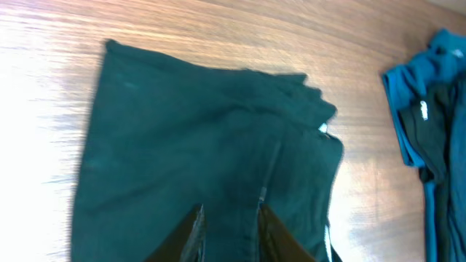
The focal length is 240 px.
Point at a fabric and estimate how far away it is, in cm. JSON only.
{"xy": [206, 137], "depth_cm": 24.0}
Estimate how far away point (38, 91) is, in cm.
18.4
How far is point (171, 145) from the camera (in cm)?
22.6
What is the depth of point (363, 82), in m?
0.35
